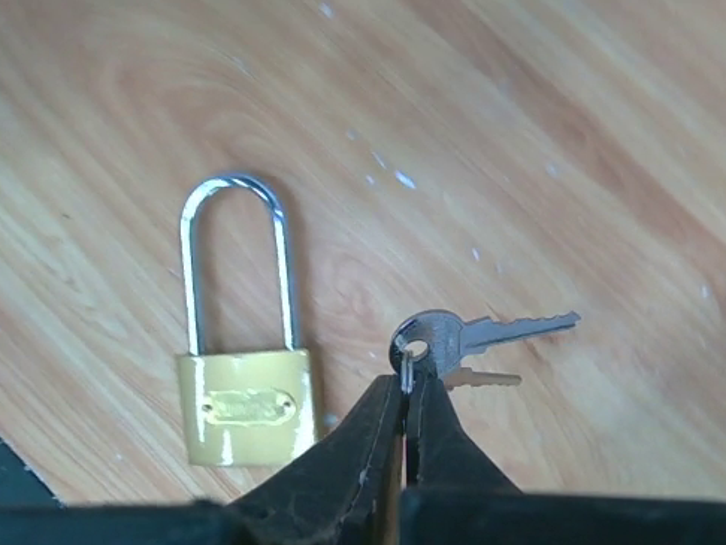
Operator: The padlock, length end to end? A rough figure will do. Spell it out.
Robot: four inches
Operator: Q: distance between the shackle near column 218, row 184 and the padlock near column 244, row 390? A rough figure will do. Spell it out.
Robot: three inches
